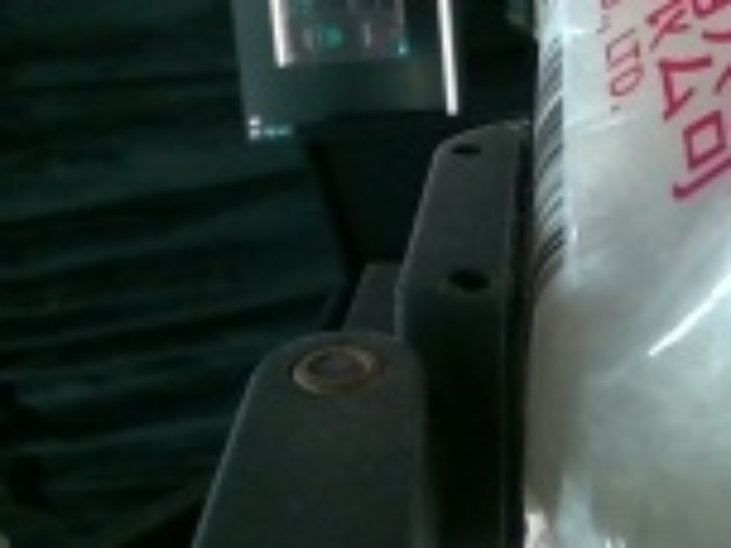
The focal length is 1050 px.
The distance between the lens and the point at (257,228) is 203.3 centimetres.
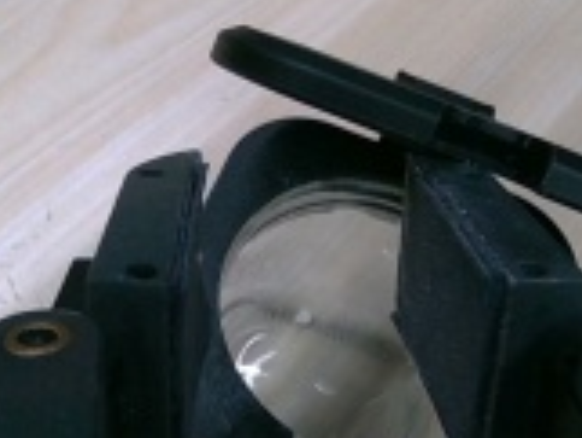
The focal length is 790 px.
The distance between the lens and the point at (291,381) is 22.1 centimetres.
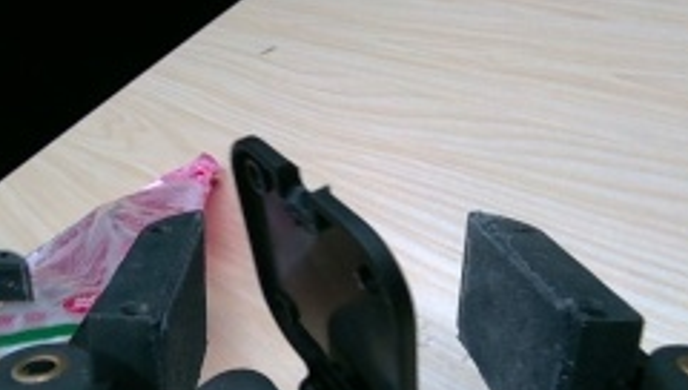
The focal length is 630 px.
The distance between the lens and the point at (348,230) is 12.0 centimetres.
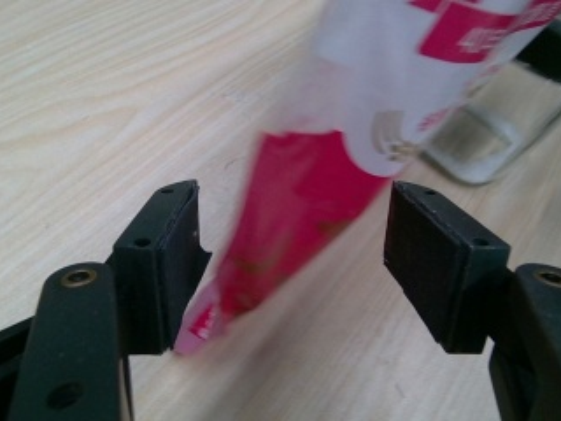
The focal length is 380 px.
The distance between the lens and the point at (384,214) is 18.2 centimetres.
